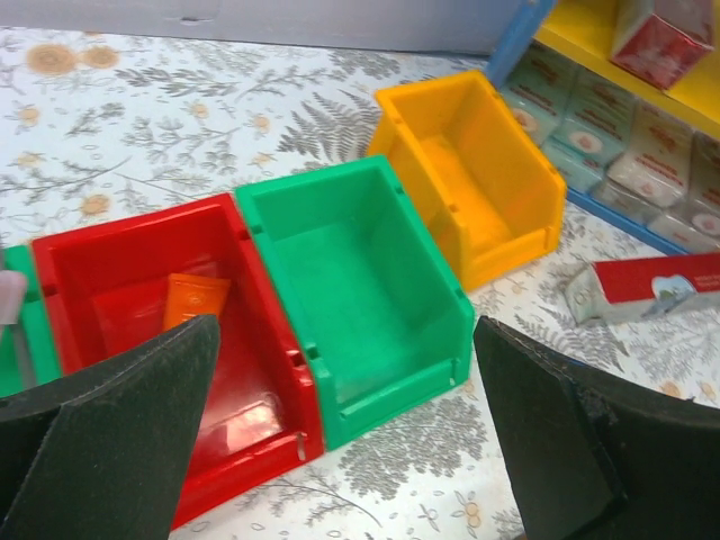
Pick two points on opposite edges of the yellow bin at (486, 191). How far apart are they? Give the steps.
Actual size ≈ 18.9 cm
Opposite edges: (407, 84), (532, 260)
Size in pixels = √((532 − 407)² + (260 − 84)²) = 216 px
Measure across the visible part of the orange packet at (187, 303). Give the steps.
Actual size ≈ 3.9 cm
Opposite edges: (168, 301), (223, 308)
Size in pixels = √((223 − 168)² + (308 − 301)²) = 55 px
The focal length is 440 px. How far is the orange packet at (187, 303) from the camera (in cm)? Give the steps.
Distance = focal length × actual size ÷ size in pixels = 440 × 3.9 ÷ 55 = 31.2 cm
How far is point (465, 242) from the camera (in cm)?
33.7
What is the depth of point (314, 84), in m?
0.46
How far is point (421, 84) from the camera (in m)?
0.38
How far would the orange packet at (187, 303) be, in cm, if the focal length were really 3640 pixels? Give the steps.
Distance = focal length × actual size ÷ size in pixels = 3640 × 3.9 ÷ 55 = 258.1 cm
